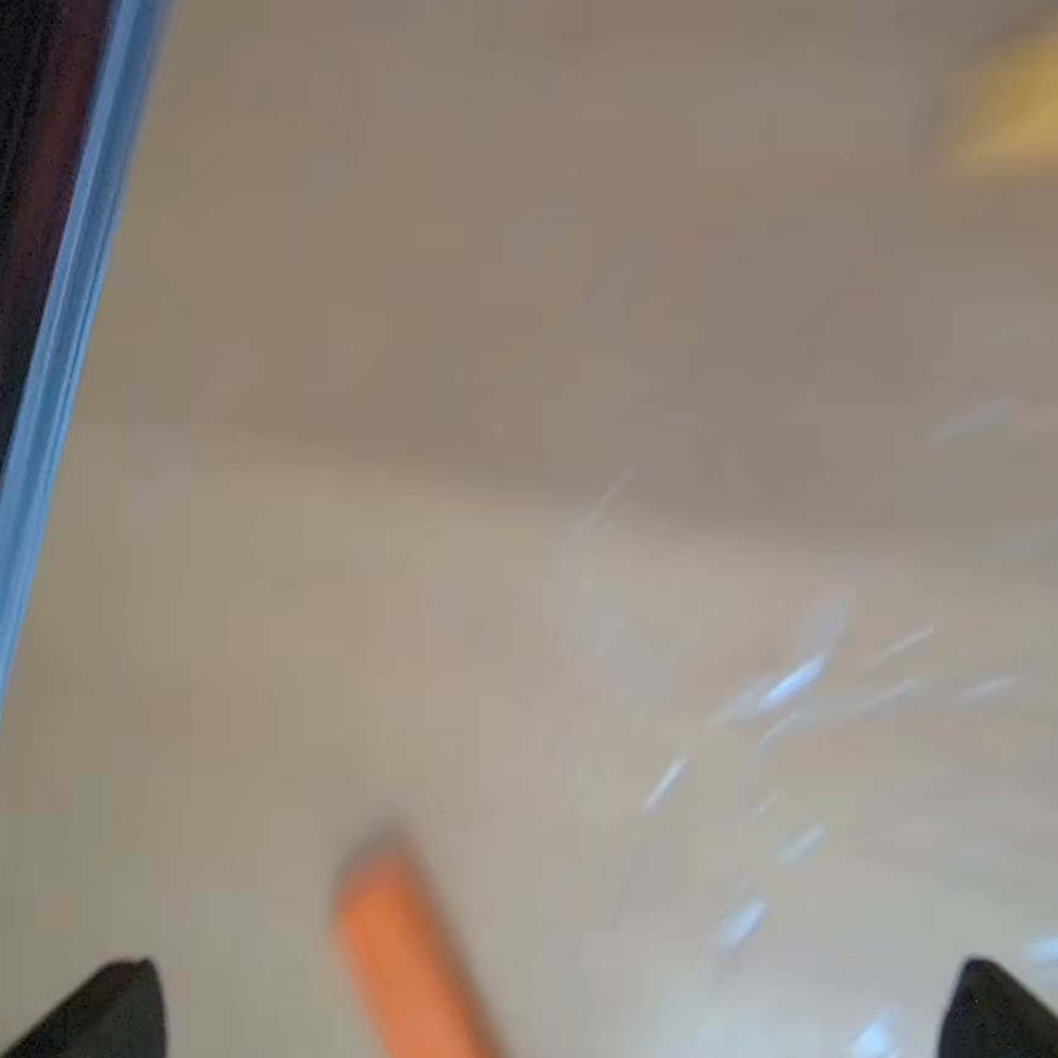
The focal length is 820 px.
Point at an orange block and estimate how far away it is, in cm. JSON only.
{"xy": [385, 924], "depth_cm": 27.2}
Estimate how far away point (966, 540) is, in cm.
25.3
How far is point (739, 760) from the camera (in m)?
0.262
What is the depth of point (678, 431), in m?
0.279
